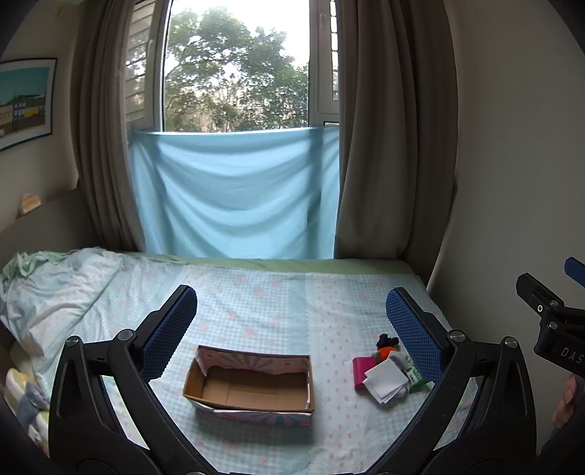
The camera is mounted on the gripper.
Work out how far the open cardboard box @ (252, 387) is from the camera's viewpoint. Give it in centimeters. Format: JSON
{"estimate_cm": 49.8}
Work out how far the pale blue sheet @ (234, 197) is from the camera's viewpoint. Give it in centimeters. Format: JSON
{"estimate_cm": 119.2}
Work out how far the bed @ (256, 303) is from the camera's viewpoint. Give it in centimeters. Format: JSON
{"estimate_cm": 81.8}
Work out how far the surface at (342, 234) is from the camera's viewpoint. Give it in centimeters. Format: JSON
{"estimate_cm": 107.2}
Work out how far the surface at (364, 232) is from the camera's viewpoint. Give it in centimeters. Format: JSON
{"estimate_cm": 103.0}
